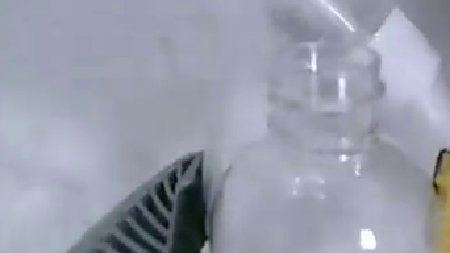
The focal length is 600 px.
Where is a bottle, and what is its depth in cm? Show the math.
Position in the image: (321, 248)
Endpoints: (212, 217), (424, 217)
Size in the image = 424 - 212 = 212 px
Real size ≈ 3.8 cm
Distance from the camera = focal length · real size / size in the image = 600 · 3.8 / 212 = 10.8 cm
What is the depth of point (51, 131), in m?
0.142
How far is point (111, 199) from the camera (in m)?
0.147
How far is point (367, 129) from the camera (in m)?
0.113
